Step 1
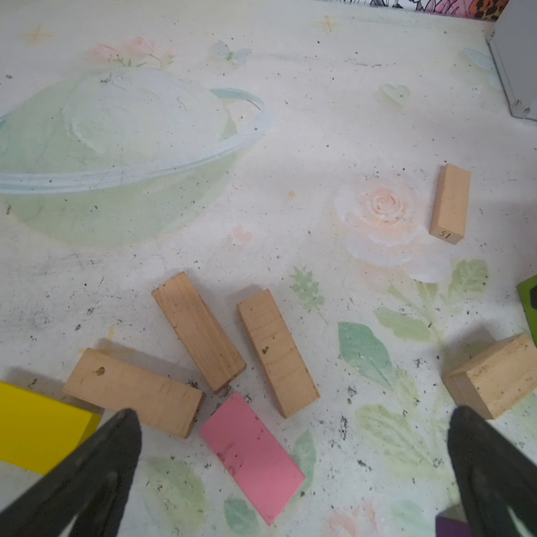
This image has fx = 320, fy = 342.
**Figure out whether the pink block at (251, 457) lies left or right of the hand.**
left

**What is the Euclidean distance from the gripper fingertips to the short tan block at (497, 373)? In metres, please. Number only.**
0.178

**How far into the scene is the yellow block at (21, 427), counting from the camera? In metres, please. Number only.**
0.171

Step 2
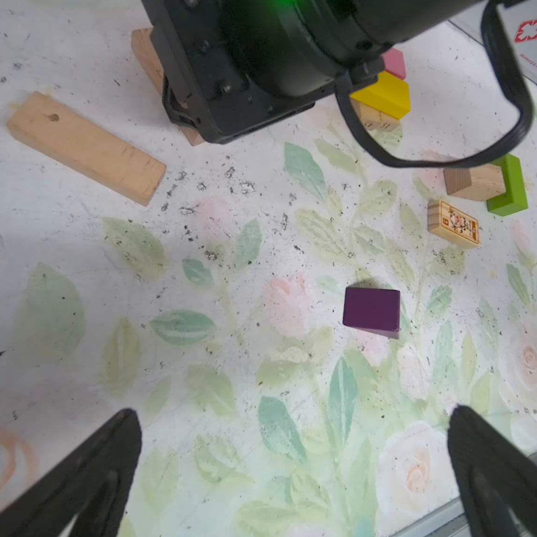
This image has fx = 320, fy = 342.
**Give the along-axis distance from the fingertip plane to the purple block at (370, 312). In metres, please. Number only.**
0.135

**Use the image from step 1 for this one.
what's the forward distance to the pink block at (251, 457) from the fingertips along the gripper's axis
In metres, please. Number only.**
0.050

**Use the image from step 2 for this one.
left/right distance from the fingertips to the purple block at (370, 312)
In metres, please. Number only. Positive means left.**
-0.059

